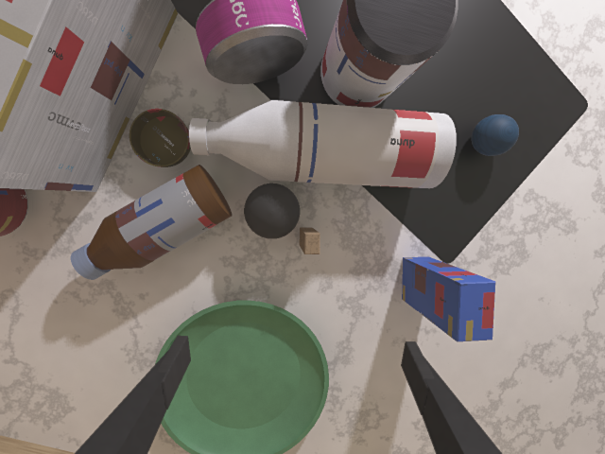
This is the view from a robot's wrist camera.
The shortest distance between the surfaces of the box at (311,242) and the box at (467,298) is 10 centimetres.
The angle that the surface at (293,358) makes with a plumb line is 88°.
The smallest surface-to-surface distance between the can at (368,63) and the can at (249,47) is 2 centimetres.
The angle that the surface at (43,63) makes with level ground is 90°.
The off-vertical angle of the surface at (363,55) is 0°.
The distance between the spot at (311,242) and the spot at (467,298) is 13 centimetres.
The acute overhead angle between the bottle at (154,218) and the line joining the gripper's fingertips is 32°.
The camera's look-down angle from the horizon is 82°.
